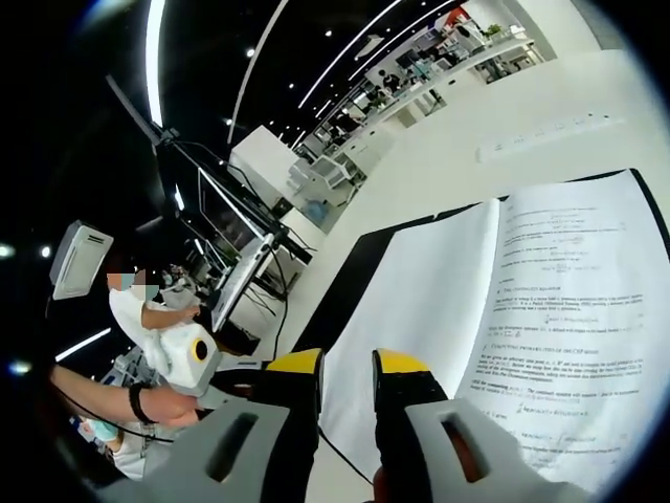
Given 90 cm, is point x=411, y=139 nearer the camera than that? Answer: yes
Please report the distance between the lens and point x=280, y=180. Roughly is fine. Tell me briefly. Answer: It's about 410 cm away.
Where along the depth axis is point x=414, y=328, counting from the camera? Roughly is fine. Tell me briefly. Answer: About 20 cm.
